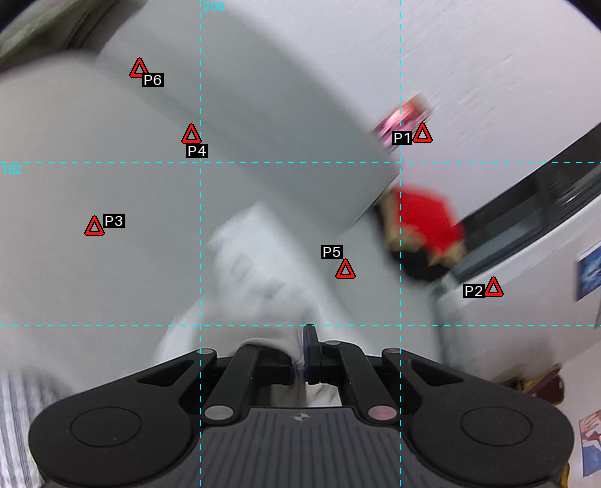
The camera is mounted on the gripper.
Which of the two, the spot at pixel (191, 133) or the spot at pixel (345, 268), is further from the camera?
The spot at pixel (345, 268).
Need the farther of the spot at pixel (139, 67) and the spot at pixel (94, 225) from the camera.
The spot at pixel (139, 67).
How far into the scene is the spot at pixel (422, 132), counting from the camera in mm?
About 671 mm.
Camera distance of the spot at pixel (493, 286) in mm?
About 1105 mm.
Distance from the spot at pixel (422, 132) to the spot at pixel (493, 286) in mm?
About 855 mm.
